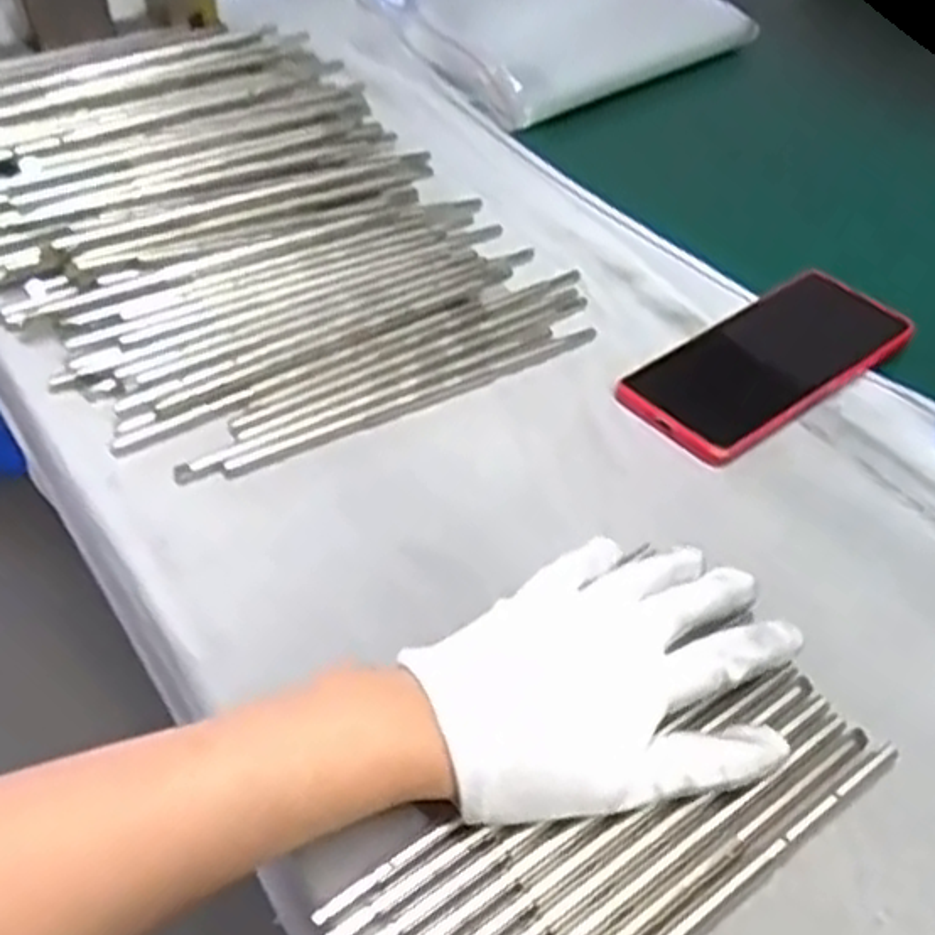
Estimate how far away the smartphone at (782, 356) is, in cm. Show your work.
Edges: (661, 432), (879, 303)
Real span across the line of sight ~ 13.6 cm
Apparent span = sqrt((879 - 661)**2 + (432 - 303)**2) = 253 px
Focal length ~ 1080 px
Depth = focal length * real span / apparent span = 1080 * 13.6 / 253 = 58.1 cm
